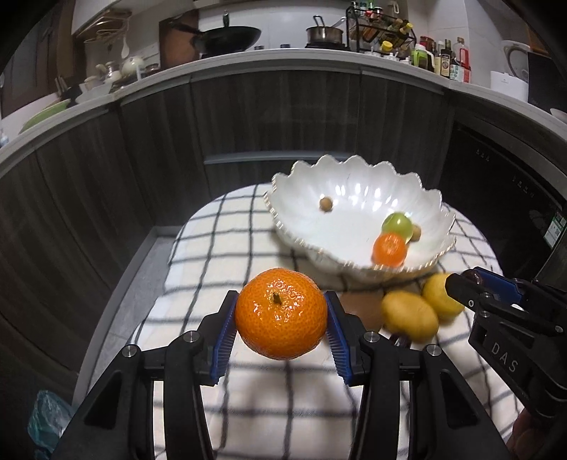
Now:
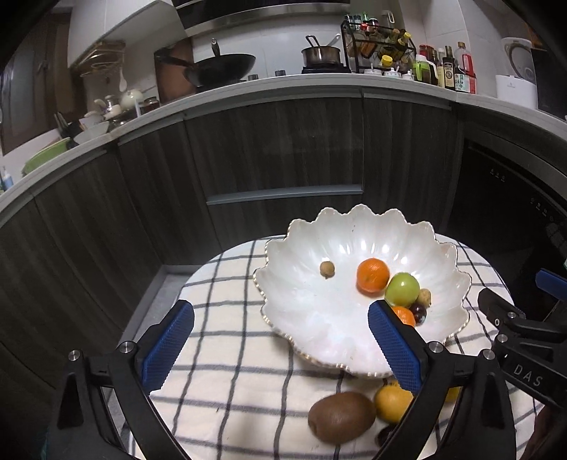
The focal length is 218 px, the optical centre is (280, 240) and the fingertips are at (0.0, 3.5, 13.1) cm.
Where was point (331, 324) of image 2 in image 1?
[333, 243]
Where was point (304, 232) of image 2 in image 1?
[306, 174]
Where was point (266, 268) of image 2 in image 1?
[274, 195]
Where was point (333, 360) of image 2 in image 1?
[342, 257]
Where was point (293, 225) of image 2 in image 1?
[296, 166]
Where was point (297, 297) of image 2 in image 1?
[300, 223]
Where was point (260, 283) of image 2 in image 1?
[271, 202]
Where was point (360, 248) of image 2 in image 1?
[354, 192]
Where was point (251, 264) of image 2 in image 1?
[254, 202]
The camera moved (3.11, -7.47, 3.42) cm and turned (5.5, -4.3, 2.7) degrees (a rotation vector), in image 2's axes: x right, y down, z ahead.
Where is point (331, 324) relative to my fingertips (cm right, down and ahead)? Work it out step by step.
Match in image 1: (333, 243)
Lens distortion: too large to triangulate
Estimated depth ≈ 26.2 cm
Right of the camera ≈ 6.6 cm
Down from the camera ≈ 10.9 cm
Offset = (right, down, depth) − fingertips = (6.6, 10.9, 26.2) − (0.0, 3.5, 13.1) = (6.6, 7.4, 13.1) cm
Between the fingers? no
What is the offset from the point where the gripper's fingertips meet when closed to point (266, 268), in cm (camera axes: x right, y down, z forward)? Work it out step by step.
Match in image 1: (274, 195)
Lens distortion: small
Without the rotation = (274, 195) rotated by (-5.5, 4.3, -2.7) degrees = (289, 216)
Parallax in y = 216 − 268 = -52 px
Pixels from centre = 216 − 240 = -24 px
Depth = (focal length × move down − pixels from centre × move ahead) / parallax = (218 × (-7.47) − (-24) × 3.42) / (-52) = (-1628.46 − (-82.08)) / (-52) = -1546.38 / (-52) = 29.7 cm
Right of the camera = (x − centre x) × depth / focal length = (266 − 280) × 29.7 / 218 = -1.9 cm
Down from the camera = (y − centre y) × depth / focal length = (268 − 240) × 29.7 / 218 = 3.8 cm
Offset = (right, down, depth) − fingertips = (-1.9, 3.8, 29.7) − (0.0, 3.5, 13.1) = (-1.9, 0.3, 16.6) cm
Between the fingers? no
